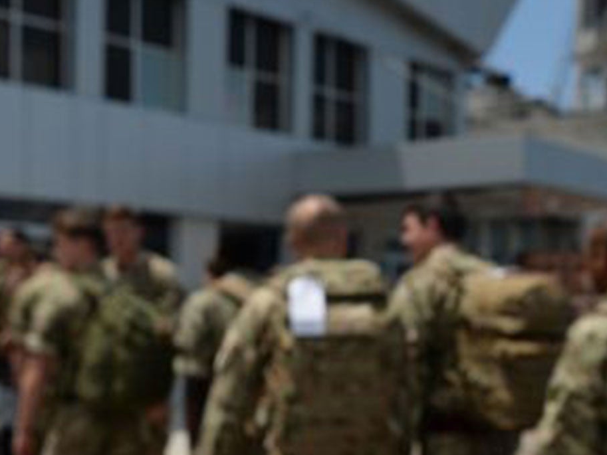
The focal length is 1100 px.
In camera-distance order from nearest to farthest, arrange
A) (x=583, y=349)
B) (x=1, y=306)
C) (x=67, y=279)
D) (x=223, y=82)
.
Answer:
1. (x=583, y=349)
2. (x=67, y=279)
3. (x=1, y=306)
4. (x=223, y=82)

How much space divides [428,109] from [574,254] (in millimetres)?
4970

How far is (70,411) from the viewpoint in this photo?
5.15m

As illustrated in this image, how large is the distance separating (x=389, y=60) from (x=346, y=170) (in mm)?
3577

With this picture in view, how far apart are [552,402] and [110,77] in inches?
531

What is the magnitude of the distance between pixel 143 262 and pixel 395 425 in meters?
2.24

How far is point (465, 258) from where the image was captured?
4.55 meters

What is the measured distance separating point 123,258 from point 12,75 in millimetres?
10106

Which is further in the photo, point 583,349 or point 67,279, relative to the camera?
point 67,279

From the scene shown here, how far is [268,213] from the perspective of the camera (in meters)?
18.5

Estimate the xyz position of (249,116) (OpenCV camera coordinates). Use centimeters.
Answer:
(-86, -180, 1841)

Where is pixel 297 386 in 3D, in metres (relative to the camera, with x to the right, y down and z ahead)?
(-0.02, 0.54, 3.67)

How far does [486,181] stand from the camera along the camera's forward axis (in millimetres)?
17320

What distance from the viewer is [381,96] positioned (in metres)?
21.0

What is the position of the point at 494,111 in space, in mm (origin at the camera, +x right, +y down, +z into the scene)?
(7178, -4340, 41151)

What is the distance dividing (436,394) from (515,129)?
1428 inches

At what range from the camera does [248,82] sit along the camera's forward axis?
726 inches

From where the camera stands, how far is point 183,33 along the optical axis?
17242 millimetres

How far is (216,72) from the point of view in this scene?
17.6 metres

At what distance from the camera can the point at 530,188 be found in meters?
17.6

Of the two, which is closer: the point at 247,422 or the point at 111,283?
the point at 247,422

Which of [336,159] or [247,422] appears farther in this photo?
[336,159]

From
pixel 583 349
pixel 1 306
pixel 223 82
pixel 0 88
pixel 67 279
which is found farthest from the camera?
pixel 223 82
